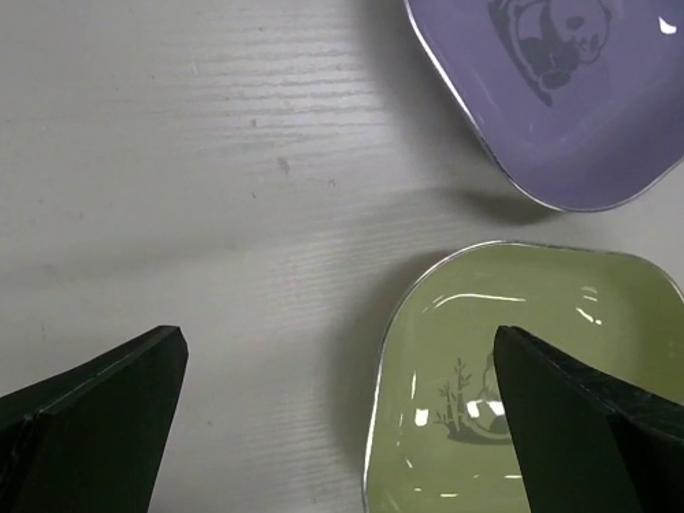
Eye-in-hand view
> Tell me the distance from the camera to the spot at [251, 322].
roughly 21.9cm
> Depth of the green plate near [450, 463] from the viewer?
roughly 24.4cm
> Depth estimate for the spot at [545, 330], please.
roughly 24.4cm
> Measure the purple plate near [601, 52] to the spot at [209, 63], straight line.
roughly 16.5cm
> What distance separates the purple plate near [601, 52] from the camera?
roughly 23.1cm
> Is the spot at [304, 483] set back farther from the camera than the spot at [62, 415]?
yep
